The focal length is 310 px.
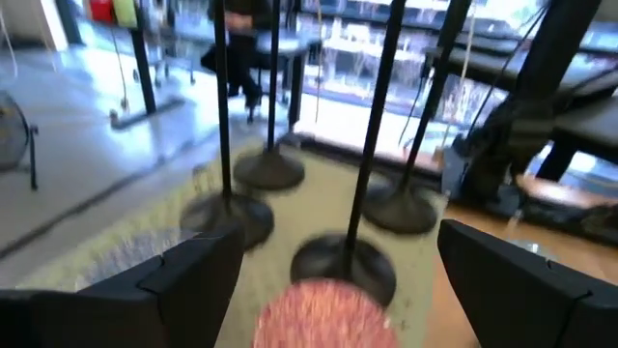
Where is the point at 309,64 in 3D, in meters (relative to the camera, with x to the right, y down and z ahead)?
(-0.016, -0.734, 2.032)

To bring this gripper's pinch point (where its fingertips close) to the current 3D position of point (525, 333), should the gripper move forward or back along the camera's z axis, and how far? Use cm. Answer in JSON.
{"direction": "back", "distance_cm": 4.1}

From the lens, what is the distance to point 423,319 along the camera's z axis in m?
0.184

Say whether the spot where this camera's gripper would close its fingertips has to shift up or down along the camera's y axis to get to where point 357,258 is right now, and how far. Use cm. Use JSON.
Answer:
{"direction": "down", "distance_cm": 2.9}

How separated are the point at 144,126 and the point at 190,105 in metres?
0.555

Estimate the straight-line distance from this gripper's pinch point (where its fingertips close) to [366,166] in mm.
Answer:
58

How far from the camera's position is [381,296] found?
183 millimetres

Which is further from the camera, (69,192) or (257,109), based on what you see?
(257,109)

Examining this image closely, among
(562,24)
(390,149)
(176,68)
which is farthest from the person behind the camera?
(176,68)

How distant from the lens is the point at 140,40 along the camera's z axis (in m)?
2.352

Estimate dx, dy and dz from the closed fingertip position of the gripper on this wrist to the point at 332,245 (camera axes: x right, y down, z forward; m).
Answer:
(0.003, 0.023, 0.086)

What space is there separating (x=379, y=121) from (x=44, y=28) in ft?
16.381

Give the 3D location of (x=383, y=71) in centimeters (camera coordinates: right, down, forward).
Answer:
(3.2, -4.6, 13.7)

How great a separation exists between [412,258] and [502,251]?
15.5 cm

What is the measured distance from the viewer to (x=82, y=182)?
1.824 m

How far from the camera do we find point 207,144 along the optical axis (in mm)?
2369

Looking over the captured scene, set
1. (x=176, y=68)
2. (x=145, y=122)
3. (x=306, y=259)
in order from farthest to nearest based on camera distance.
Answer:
(x=176, y=68), (x=145, y=122), (x=306, y=259)

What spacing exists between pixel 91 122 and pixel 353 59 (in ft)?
8.039

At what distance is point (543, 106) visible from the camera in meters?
0.424

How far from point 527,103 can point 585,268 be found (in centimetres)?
24.1

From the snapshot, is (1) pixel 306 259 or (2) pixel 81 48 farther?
(2) pixel 81 48

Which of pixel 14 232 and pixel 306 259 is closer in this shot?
pixel 306 259

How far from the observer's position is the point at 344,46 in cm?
320.1

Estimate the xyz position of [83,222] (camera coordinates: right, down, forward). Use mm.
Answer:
(-1147, 229, 1554)

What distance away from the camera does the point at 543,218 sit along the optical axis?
488 millimetres

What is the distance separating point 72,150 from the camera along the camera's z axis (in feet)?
6.882

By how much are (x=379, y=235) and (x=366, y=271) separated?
0.062 m
